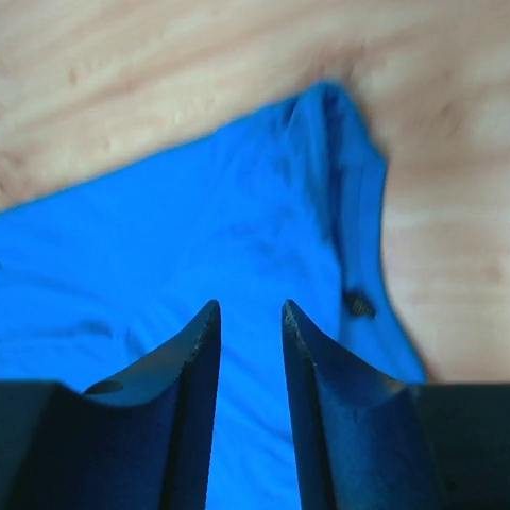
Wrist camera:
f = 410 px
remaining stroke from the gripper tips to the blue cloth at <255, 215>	9 cm
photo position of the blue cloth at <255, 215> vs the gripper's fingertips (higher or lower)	higher
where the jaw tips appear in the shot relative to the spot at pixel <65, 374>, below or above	above
